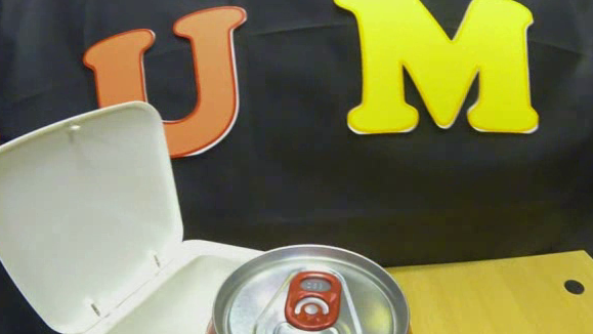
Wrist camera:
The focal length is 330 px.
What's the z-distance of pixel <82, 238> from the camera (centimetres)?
around 23.7 centimetres
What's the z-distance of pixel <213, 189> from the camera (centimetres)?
around 56.4 centimetres
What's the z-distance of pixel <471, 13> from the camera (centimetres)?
around 43.4 centimetres
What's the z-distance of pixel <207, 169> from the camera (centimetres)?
around 55.4 centimetres
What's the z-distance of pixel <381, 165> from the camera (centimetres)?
around 52.0 centimetres
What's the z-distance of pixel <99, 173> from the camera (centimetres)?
around 25.3 centimetres
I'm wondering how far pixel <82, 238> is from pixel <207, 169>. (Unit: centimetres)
around 32.4 centimetres
